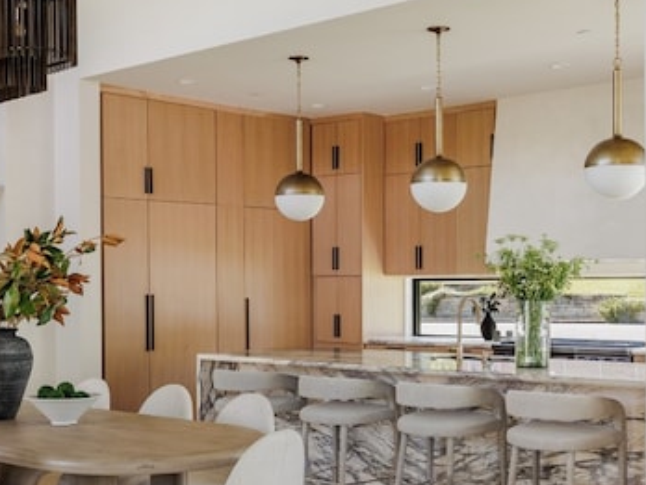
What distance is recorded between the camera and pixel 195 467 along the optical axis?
11.2ft

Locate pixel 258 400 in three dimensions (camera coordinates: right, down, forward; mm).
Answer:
(-263, 647, 4404)

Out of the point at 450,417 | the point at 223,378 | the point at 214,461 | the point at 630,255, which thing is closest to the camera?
the point at 214,461

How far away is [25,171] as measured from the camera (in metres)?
7.34

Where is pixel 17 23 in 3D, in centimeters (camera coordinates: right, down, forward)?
(-115, -82, 409)

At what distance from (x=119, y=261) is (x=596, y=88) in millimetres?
3555

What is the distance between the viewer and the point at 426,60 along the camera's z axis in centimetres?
673

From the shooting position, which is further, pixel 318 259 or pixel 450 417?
pixel 318 259

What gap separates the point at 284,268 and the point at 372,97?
1.66 metres

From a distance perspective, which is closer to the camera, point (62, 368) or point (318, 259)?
point (62, 368)

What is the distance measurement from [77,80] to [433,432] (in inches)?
143

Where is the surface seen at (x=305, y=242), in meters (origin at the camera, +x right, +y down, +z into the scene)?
(-0.15, 0.00, 9.04)

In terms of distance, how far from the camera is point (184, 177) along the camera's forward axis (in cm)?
808

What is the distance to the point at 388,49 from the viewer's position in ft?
21.0

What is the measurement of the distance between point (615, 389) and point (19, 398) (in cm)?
263

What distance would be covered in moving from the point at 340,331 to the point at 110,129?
8.47ft

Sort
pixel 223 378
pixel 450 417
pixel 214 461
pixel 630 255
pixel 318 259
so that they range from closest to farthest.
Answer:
pixel 214 461
pixel 450 417
pixel 223 378
pixel 630 255
pixel 318 259

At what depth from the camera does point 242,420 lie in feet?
14.5

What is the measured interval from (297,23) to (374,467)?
2.48 m

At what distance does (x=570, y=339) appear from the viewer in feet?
27.0

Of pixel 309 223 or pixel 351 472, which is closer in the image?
pixel 351 472

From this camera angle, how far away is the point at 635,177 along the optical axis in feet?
17.6

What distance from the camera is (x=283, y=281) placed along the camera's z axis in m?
8.83
